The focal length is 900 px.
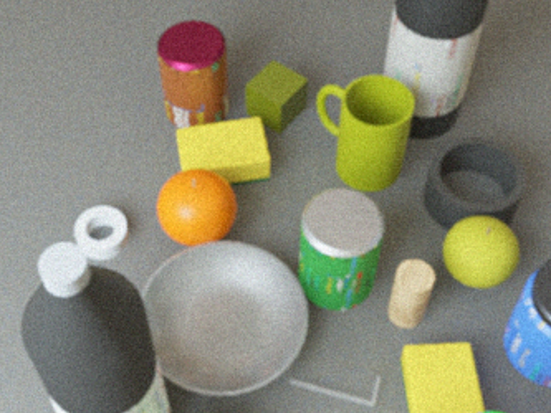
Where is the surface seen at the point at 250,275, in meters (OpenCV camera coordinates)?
(-0.025, 0.068, 0.894)

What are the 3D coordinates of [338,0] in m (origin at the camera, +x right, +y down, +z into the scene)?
(0.079, -0.260, 1.132)

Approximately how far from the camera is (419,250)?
92.8 cm

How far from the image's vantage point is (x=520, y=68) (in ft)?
3.501

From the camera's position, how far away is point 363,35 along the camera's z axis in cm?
109.8

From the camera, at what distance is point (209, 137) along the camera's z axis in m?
0.958

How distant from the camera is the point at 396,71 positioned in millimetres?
944

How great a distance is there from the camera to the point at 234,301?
2.913 ft

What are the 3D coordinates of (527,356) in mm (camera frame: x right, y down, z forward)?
(221, 132, 823)

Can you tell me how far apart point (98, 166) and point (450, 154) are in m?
0.380

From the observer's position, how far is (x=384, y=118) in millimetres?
965

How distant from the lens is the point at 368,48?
108.5 cm

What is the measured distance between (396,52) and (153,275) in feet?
1.101

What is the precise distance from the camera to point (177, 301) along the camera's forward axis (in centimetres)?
88.2
